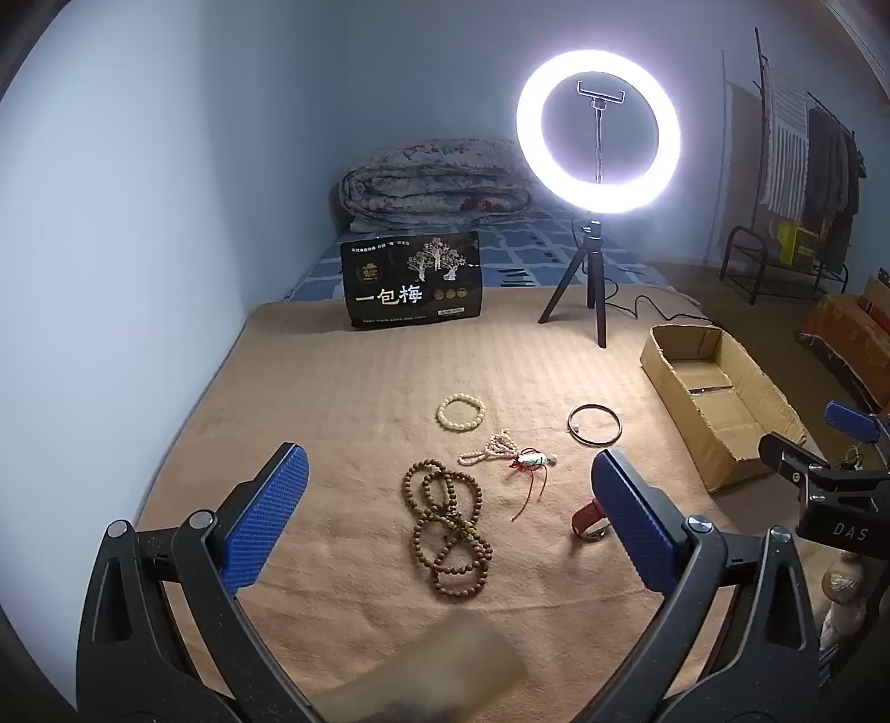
**In the actual world, the black printed bag @ (412,281) is how far from the tan blanket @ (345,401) (mm)?**
They're about 235mm apart.

**Width across the black printed bag, please. I need it in mm.**
roughly 153mm

**How far do you reckon the folded quilt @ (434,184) is from the red-corded pendant @ (509,455) (mm)?**
~1036mm

**The black printed bag — how long is it (mm)?**
My estimate is 237mm.

